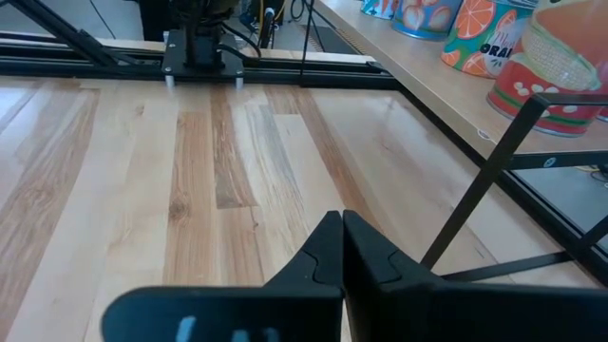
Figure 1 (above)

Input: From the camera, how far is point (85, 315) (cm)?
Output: 20.7 centimetres
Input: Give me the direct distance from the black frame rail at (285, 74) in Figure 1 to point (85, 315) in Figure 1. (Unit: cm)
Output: 43.2 centimetres
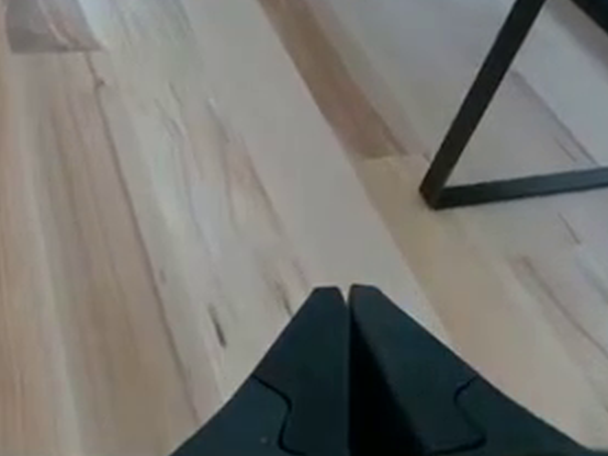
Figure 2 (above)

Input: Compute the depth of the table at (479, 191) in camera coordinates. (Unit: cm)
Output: 31.4 centimetres
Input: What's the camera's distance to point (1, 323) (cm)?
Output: 21.7 centimetres
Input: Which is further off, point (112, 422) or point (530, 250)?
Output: point (530, 250)
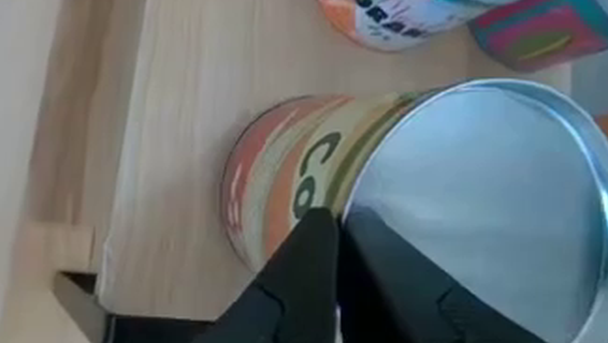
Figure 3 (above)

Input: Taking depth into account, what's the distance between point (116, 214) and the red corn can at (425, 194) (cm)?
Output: 9.6 centimetres
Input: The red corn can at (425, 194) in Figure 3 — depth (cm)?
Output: 12.7 centimetres
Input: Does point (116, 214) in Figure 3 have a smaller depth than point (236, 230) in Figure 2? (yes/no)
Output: yes
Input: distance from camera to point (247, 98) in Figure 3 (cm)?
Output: 20.1 centimetres
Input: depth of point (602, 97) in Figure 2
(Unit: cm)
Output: 39.8 centimetres
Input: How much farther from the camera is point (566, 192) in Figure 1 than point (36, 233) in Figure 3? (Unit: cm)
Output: 8.4 centimetres
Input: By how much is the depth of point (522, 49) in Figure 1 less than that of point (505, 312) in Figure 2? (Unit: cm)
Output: 7.2 centimetres
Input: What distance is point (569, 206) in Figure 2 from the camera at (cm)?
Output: 32.4 centimetres
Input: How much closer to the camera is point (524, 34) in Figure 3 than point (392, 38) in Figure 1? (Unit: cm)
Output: 10.5 centimetres
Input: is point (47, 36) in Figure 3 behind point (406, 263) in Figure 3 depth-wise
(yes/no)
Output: yes
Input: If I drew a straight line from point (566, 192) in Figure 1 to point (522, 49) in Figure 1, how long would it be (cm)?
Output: 28.0 centimetres
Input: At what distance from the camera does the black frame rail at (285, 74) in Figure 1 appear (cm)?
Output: 52.8 centimetres
